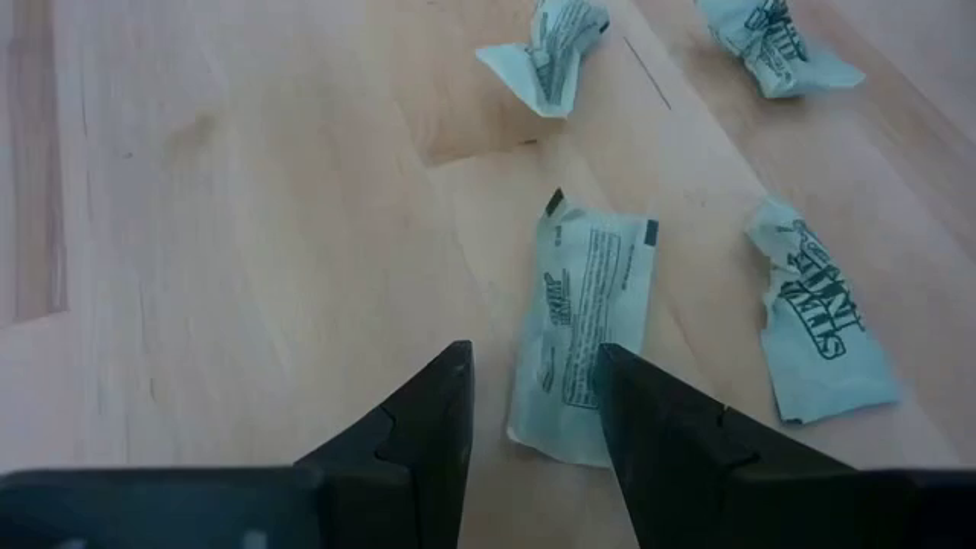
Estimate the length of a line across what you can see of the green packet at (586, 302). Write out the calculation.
Real size ≈ 6.1 cm
Edges: (563, 461), (600, 213)
Size in pixels = √((600 − 563)² + (461 − 213)²) = 251 px
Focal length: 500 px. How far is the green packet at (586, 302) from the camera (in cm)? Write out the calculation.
Depth = focal length × real size ÷ size in pixels = 500 × 6.1 ÷ 251 = 12.2 cm
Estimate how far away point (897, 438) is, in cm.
11.3
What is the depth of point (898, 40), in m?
0.174
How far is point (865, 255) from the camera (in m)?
0.134
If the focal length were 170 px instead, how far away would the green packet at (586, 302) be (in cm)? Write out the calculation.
Depth = focal length × real size ÷ size in pixels = 170 × 6.1 ÷ 251 = 4.1 cm
